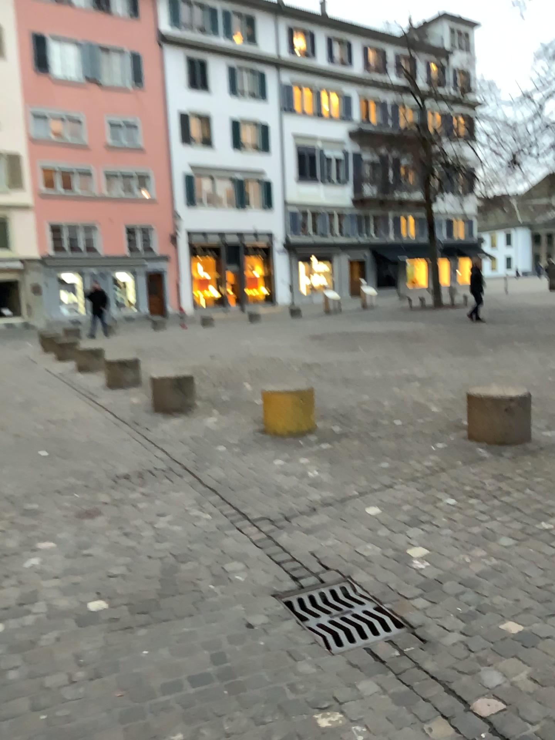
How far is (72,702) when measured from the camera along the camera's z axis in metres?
2.04

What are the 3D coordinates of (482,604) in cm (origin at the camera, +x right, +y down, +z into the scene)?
(86, 101, 256)

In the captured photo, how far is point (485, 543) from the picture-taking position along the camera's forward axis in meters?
3.10

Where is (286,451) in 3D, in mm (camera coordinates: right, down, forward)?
(78, 700, 4840)

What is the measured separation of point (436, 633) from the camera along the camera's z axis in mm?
2396

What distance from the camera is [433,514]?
352 centimetres

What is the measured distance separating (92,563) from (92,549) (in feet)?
0.57

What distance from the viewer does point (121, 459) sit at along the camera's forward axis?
192 inches

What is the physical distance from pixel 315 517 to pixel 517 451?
1.79 meters

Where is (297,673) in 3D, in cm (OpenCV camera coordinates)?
(8, 110, 218)

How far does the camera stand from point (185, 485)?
4281mm

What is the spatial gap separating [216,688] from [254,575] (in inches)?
33.7

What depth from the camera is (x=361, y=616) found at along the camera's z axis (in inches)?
101

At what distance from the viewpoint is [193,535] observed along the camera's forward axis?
3420 millimetres

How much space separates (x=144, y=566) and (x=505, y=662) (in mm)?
1696

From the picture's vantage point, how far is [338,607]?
8.66ft
